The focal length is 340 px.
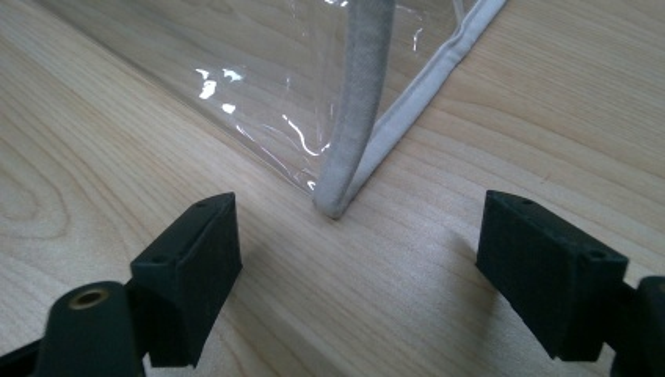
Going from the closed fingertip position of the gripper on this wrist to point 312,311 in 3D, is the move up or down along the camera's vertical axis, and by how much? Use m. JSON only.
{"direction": "down", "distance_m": 0.040}

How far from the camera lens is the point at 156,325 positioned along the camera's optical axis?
68mm

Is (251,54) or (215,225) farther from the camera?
(251,54)

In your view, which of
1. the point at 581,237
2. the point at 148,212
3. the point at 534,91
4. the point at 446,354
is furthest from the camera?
the point at 534,91

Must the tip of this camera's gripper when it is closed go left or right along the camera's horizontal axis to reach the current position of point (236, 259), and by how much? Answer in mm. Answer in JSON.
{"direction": "left", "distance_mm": 38}

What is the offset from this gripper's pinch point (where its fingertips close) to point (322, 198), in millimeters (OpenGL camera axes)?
(-12, 5, -20)

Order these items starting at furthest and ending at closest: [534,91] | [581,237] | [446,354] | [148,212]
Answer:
[534,91] → [148,212] → [446,354] → [581,237]

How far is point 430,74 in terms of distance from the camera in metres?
0.183

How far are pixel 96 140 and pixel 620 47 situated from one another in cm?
29.3

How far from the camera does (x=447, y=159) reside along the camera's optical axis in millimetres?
165

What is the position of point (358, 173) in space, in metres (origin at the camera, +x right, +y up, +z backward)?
(0.013, 0.007, -0.157)

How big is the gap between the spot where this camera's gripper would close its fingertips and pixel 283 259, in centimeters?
4.8

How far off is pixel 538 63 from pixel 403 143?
0.098 m

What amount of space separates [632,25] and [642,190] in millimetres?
116

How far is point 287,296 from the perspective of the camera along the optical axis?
0.138 meters

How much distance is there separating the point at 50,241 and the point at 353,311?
0.135 meters

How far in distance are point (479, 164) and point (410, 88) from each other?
0.052 m

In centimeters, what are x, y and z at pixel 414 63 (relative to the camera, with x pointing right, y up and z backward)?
(4.6, 6.9, -18.7)

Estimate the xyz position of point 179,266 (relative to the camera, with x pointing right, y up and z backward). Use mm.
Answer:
(-29, -15, -66)

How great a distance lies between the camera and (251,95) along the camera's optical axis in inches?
7.17

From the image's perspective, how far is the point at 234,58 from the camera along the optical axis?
19.4cm

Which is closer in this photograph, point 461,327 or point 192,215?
point 192,215

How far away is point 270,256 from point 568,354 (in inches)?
4.16

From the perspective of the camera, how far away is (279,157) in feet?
0.546

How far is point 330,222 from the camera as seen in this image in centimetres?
15.1

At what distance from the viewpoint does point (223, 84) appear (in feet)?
0.608

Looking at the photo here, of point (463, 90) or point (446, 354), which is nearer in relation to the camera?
point (446, 354)
